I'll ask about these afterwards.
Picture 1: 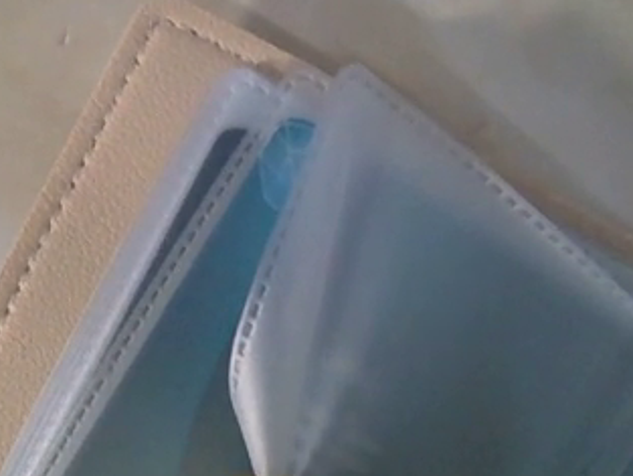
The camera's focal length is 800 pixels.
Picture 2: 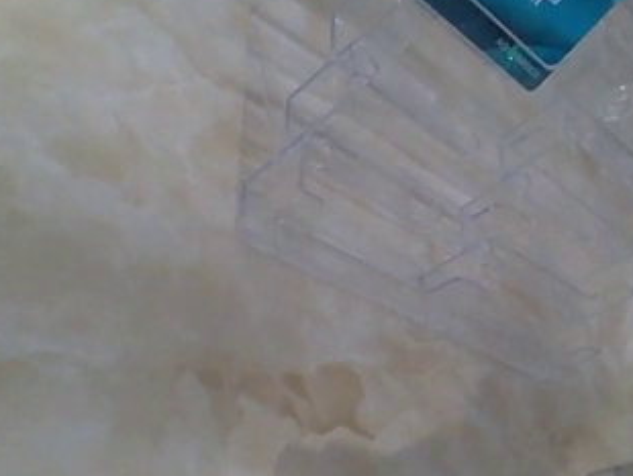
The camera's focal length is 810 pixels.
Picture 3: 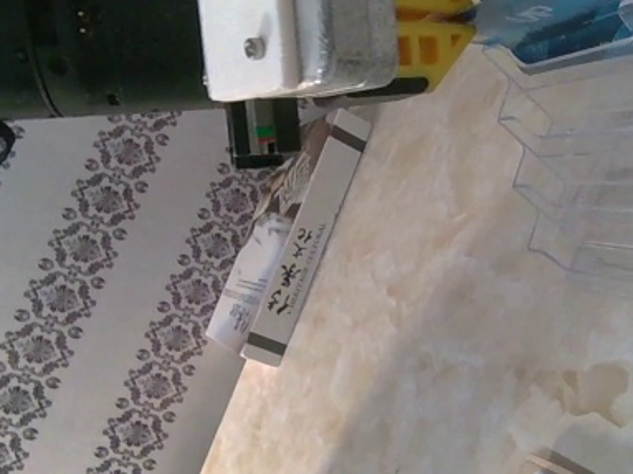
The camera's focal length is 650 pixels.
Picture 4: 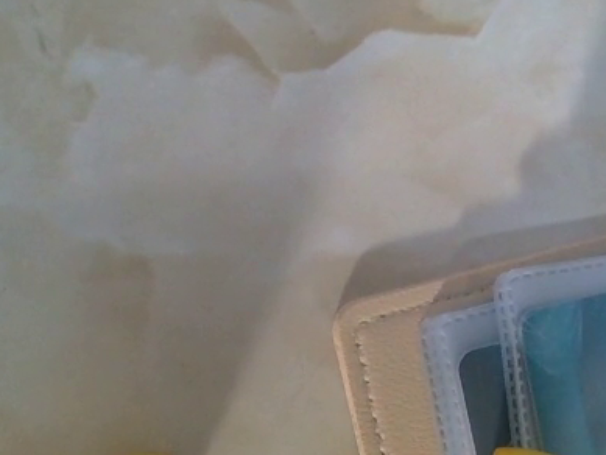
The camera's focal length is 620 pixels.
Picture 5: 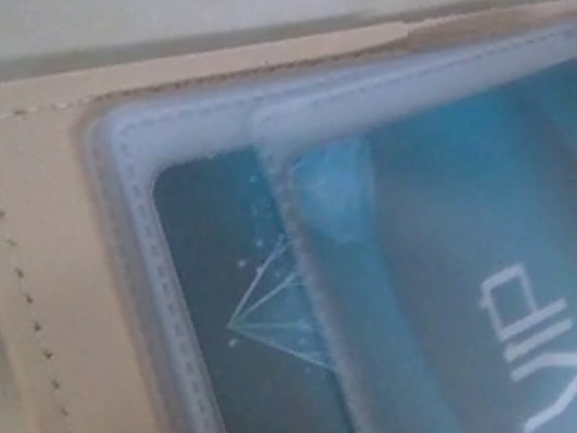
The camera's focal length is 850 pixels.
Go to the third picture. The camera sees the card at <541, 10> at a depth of 240 millimetres.
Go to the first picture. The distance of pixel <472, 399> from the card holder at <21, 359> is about 61 millimetres.
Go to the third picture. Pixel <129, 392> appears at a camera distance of 772 millimetres.
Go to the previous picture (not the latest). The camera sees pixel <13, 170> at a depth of 88 millimetres.
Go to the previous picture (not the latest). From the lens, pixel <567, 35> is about 105 millimetres away.
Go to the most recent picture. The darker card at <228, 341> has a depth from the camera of 97 millimetres.
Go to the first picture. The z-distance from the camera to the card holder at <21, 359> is 106 millimetres.
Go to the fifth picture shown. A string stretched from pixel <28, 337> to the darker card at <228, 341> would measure 21 millimetres.
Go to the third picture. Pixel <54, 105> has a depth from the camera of 227 millimetres.
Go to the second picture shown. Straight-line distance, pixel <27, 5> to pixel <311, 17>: 140 millimetres.
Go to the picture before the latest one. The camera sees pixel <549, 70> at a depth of 104 millimetres.
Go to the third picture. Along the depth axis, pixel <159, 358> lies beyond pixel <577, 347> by 485 millimetres.
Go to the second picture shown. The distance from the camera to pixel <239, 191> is 286 millimetres.
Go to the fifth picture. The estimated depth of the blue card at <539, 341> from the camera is 111 millimetres.
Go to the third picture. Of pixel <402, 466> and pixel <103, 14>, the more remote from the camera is pixel <402, 466>.
